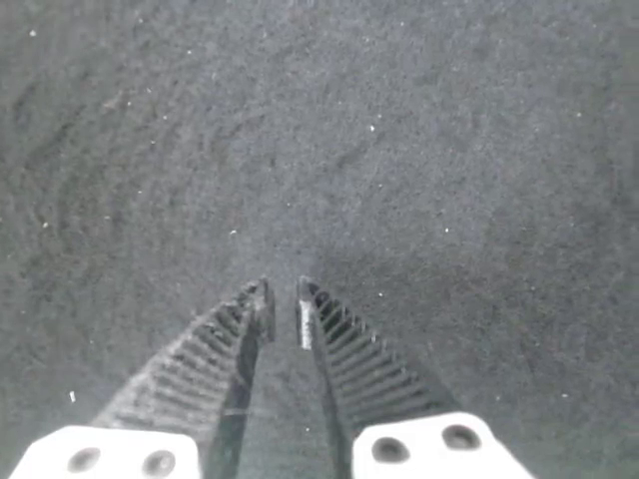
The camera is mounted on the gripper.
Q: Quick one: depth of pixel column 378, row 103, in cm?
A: About 13.0 centimeters.
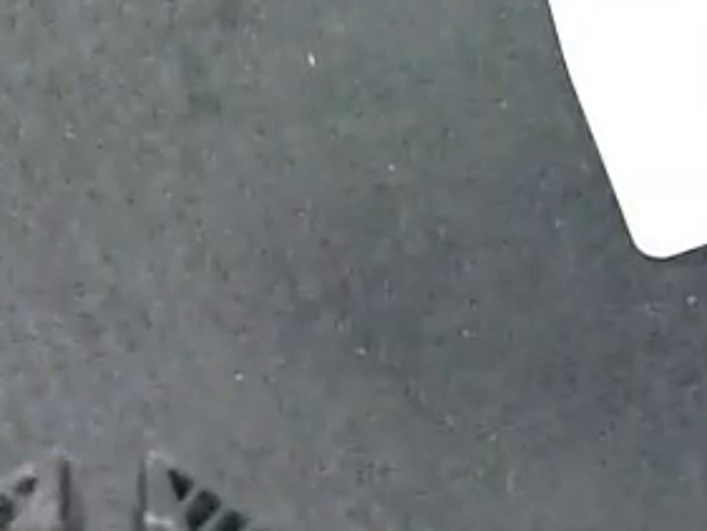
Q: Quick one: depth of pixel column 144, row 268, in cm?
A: About 17.3 centimeters.
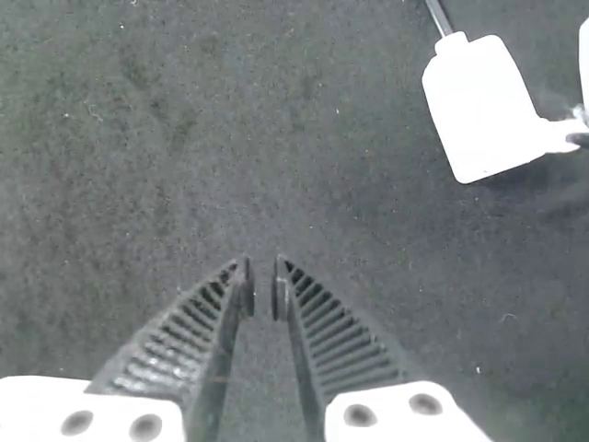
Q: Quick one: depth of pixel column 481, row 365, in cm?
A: About 15.8 centimeters.
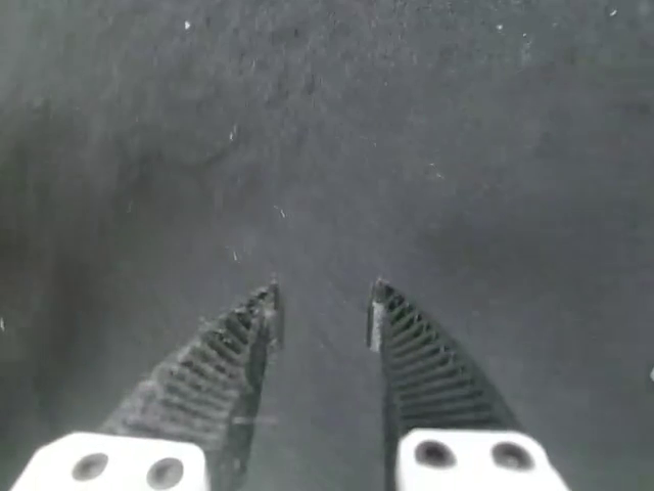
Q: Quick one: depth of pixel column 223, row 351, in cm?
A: About 10.0 centimeters.
